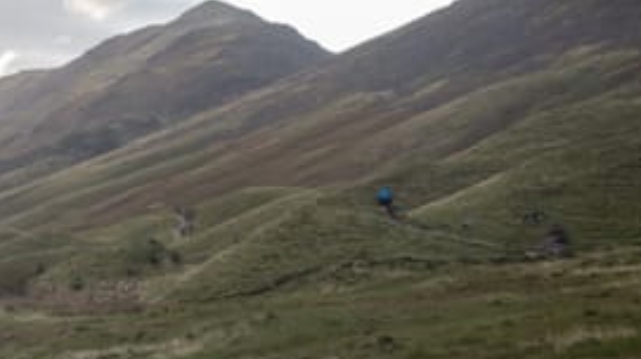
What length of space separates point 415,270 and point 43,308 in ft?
93.2

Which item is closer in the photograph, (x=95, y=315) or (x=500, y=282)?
(x=500, y=282)

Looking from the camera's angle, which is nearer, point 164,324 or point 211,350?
point 211,350

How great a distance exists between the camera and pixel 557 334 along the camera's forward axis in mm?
33543

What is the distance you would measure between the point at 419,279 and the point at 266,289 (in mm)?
10774

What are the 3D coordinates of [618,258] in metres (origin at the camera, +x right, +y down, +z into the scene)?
(15.74, 4.35, 54.17)

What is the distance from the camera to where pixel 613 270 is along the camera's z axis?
49.5 meters

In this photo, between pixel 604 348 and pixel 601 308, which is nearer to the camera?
pixel 604 348

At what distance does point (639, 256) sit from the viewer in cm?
5492

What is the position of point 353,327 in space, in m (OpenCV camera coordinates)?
(1.45, 6.65, 43.37)

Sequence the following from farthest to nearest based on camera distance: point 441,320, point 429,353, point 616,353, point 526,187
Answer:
point 526,187 > point 441,320 > point 429,353 > point 616,353

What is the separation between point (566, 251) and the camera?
64.5 m

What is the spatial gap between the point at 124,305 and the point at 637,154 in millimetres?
42876

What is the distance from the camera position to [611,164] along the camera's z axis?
80.8 m

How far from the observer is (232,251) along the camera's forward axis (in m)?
75.0

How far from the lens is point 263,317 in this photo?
159ft

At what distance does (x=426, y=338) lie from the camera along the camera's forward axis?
124ft

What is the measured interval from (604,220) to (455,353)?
39.2 meters

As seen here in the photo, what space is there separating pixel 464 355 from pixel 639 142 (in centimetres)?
5556

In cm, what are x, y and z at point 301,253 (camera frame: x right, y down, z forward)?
(-141, 540, 6950)

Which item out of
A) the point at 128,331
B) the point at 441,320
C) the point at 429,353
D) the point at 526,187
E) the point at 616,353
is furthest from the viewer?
the point at 526,187

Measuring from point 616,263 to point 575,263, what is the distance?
9.06 ft

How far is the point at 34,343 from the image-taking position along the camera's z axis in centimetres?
5189
